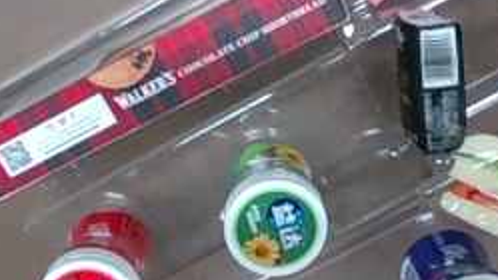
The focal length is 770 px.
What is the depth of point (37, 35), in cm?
54.3
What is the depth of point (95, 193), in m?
0.552
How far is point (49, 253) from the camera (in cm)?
58.0
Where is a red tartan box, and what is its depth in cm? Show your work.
Location: (159, 75)
Edges: (136, 46), (168, 111)
Size in pixels = √((168 − 136)² + (111 − 46)²) = 72 px
Physical size ≈ 4.1 cm
Depth = focal length × physical size ÷ size in pixels = 770 × 4.1 ÷ 72 = 43.8 cm
